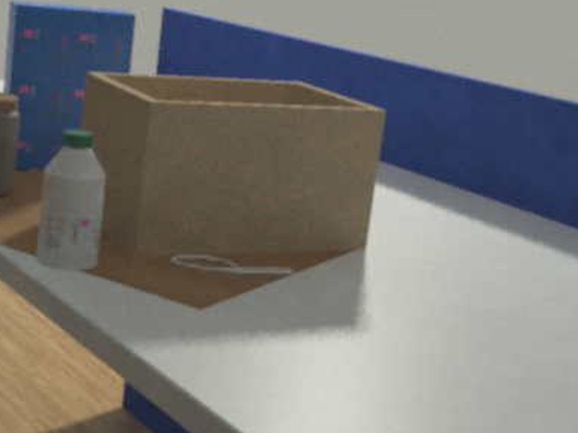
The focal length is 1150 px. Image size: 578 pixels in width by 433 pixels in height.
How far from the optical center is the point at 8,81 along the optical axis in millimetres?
1554

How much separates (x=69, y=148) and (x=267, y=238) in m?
0.273

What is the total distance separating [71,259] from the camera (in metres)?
1.156

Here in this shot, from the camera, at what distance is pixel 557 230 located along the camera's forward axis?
161.6 cm

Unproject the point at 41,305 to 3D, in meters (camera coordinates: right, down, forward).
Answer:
(-0.240, 0.087, 1.109)

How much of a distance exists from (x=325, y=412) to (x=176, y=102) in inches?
17.26

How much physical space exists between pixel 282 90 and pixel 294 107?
0.684ft

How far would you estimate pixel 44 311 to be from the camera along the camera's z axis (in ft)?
3.621

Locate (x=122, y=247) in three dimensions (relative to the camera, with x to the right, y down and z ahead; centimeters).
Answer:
(-18.4, 3.4, 126.2)

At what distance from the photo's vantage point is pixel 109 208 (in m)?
1.297

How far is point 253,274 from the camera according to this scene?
1.226m

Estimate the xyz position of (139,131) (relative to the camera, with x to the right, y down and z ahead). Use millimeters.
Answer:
(-161, -91, 1220)

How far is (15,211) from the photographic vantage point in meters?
1.351

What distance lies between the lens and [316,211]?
4.380ft

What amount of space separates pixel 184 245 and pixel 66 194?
171 millimetres

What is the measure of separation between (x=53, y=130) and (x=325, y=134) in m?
0.455

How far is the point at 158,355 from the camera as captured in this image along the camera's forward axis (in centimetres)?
96.6
